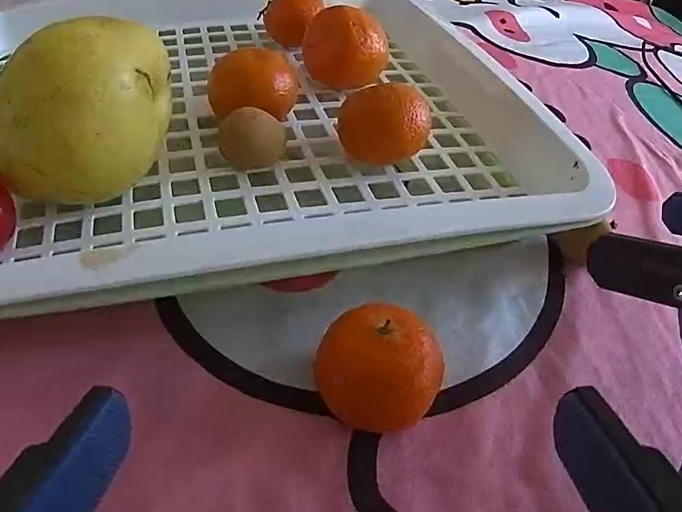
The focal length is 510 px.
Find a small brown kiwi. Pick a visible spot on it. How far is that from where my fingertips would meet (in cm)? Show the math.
Where the fingertips would meet: pixel (340, 377), depth ≈ 13.1 cm
Small brown kiwi: pixel (252, 138), depth ≈ 19.6 cm
Ahead = object depth - fingertip depth = 19.6 - 13.1 = 6.5 cm
Right of the fingertips ≈ -3.5 cm
Down from the fingertips ≈ -7.6 cm
Total distance = sqrt(ahead^2 + right^2 + down^2) = sqrt(6.5^2 + (-3.5)^2 + (-7.6)^2) = 10.6 cm
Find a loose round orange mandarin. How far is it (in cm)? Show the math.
Location: (379, 368)
Edges: (346, 425), (412, 310)
Size in pixels = sqrt((412 - 346)^2 + (425 - 310)^2) = 133 px
Actual size ≈ 3.8 cm
Depth = focal length * actual size / size in pixels = 510 * 3.8 / 133 = 14.6 cm
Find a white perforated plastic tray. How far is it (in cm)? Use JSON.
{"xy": [213, 276], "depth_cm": 13.8}
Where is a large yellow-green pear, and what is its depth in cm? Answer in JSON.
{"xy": [77, 109], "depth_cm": 13.8}
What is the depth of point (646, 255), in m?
0.139
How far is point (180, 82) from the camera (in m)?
0.254
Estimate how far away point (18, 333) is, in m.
0.147
